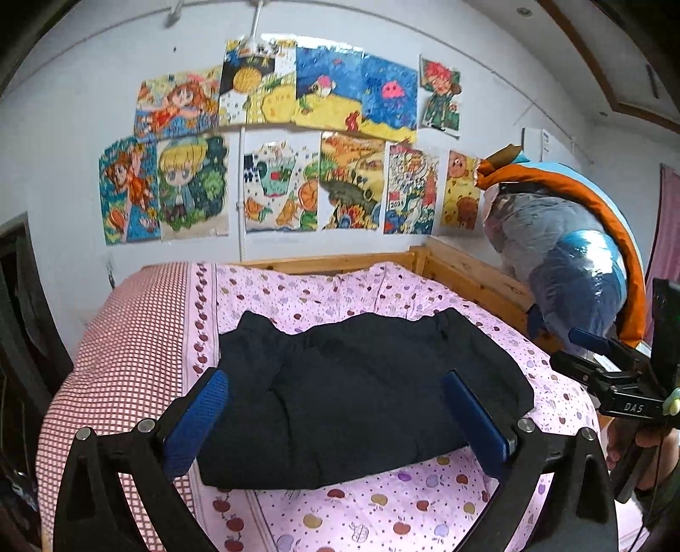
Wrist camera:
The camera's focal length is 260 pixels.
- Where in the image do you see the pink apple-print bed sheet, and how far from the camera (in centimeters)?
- (340, 292), 72.6 centimeters
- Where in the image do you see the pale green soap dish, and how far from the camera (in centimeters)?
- The camera can't see the pale green soap dish from here.
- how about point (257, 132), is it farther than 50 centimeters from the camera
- yes
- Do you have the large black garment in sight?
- yes
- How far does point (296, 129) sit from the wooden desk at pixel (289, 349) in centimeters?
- I don't see any wooden desk in this image.
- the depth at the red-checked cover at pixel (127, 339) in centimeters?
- Looks like 34.5 centimeters.
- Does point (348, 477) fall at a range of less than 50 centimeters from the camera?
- yes
